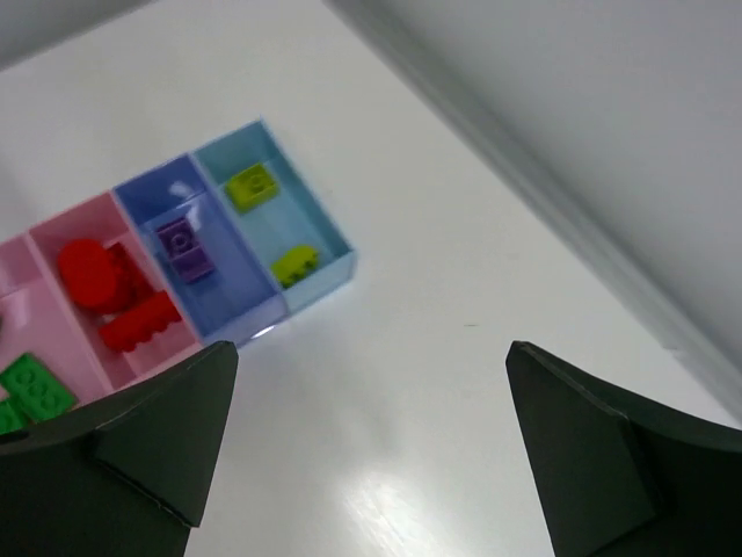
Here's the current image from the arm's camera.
Input: With columns numbered from the left edge, is the column shift that would bring the green brick at pixel [39, 393] to the centre positive or negative?
Output: Positive.
Input: Should the camera swing right or left to bring the purple lego at pixel [191, 263] toward the centre of the view?
Output: Left.
Input: Using column numbers that increase to the right, is the column of the purple lego at pixel [191, 263] the smaller number compared with the green brick at pixel [39, 393]?
Output: No.
